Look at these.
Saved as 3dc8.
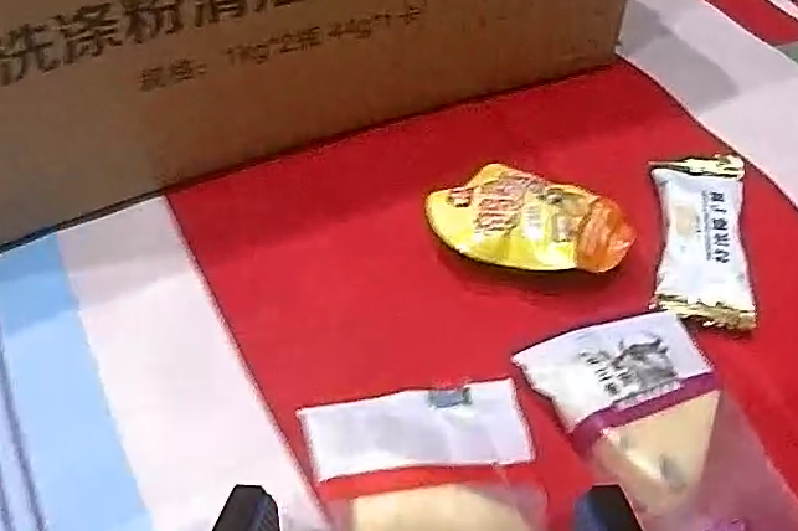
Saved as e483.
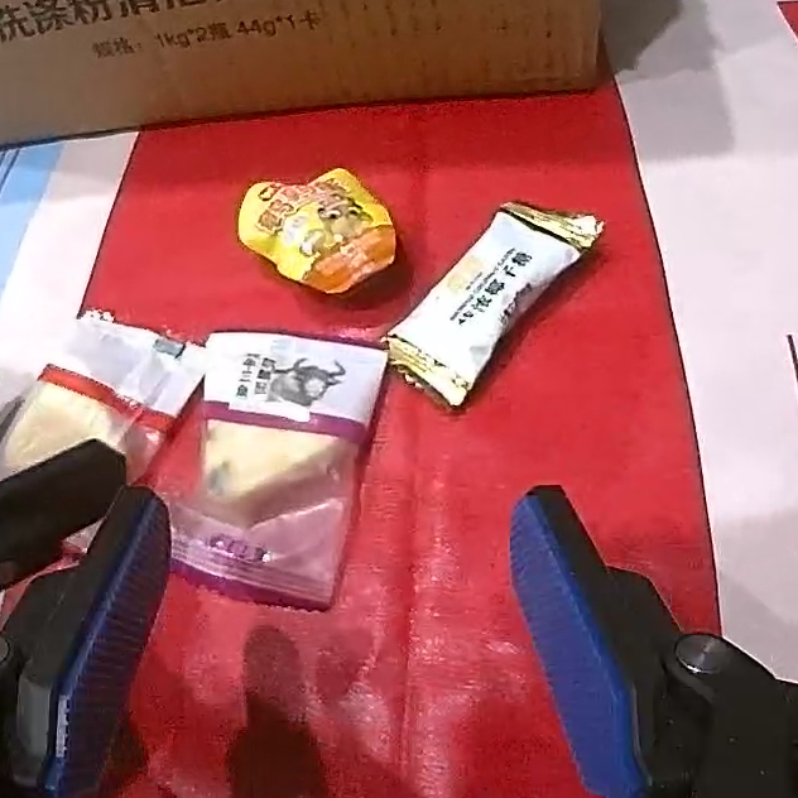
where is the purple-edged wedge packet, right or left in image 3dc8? right
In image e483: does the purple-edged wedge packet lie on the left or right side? left
